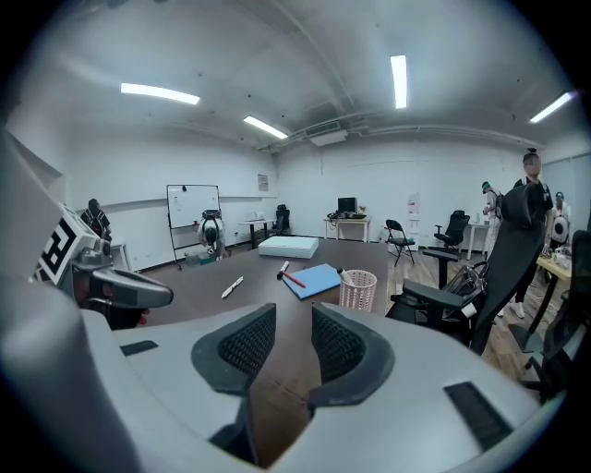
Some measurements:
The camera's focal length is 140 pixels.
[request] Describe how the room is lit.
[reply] Bright overhead strip lights
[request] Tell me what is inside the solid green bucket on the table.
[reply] The holder on the table is not a solid green bucket but a pinkish basket with open holes, and it looks empty.
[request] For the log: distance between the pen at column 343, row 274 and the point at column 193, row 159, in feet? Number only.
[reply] 12.9
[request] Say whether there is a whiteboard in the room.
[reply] Yes, a whiteboard on a stand is in the background.
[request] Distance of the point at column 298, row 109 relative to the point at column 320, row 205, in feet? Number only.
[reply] 8.8
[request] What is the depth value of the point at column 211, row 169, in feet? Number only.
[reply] 10.1
